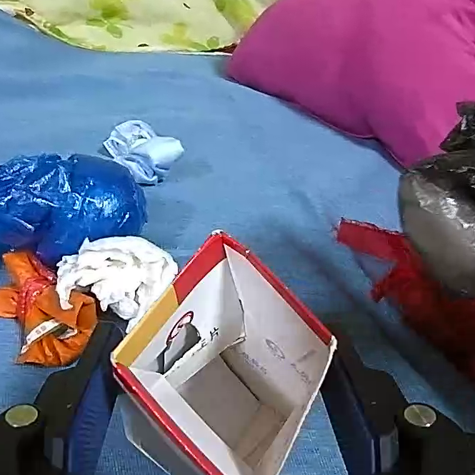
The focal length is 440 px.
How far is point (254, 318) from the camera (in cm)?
11.4
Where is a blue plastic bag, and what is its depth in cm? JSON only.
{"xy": [43, 204], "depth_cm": 21.0}
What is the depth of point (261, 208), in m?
0.329
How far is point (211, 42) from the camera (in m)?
0.831
